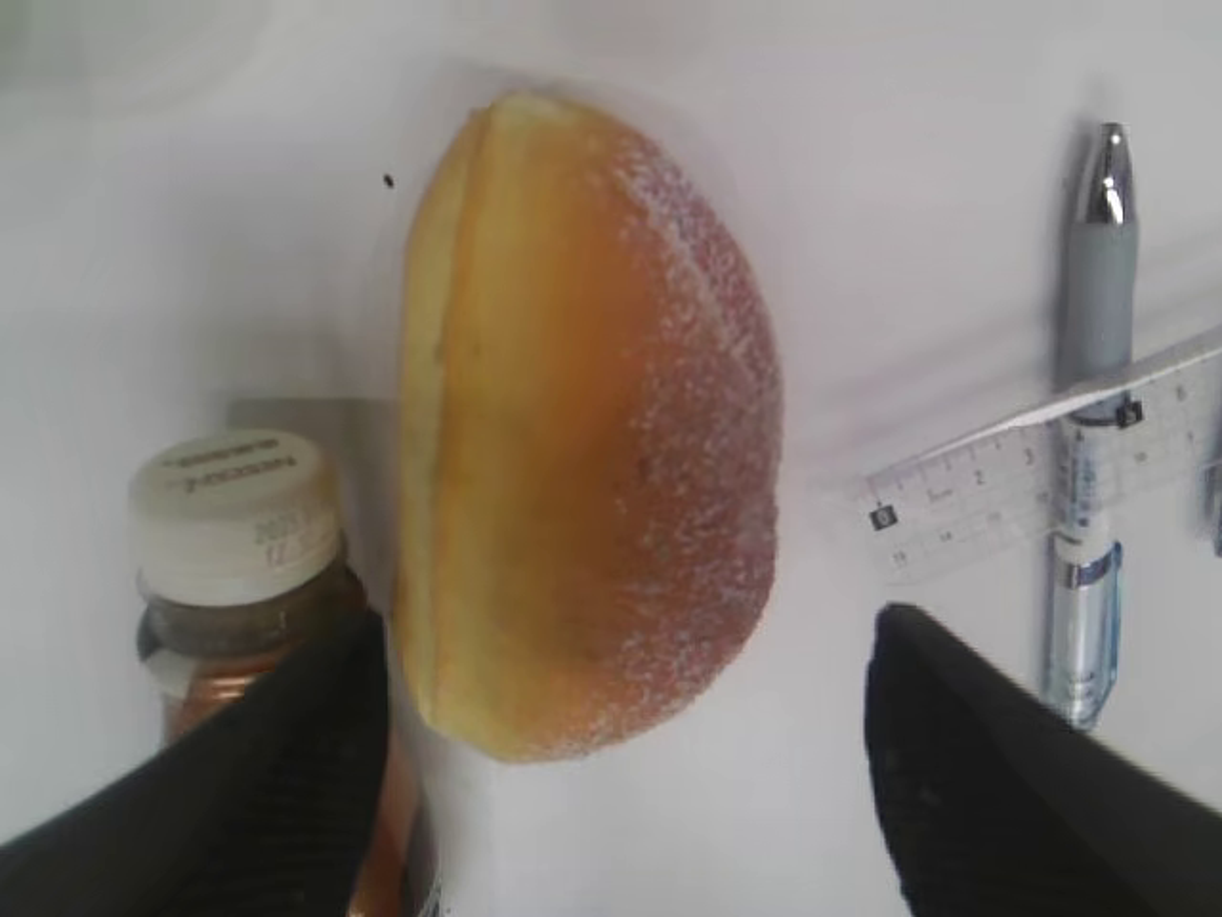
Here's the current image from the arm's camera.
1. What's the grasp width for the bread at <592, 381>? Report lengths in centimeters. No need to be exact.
Around 5 centimeters, I'd say.
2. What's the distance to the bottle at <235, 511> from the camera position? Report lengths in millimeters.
Roughly 145 millimeters from the viewpoint.
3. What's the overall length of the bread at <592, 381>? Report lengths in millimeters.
Best guess, 100 millimeters.
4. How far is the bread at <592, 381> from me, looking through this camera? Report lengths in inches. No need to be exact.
5 inches from the camera.
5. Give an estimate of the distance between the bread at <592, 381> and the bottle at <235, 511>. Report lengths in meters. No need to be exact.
Roughly 0.06 meters in a straight line.
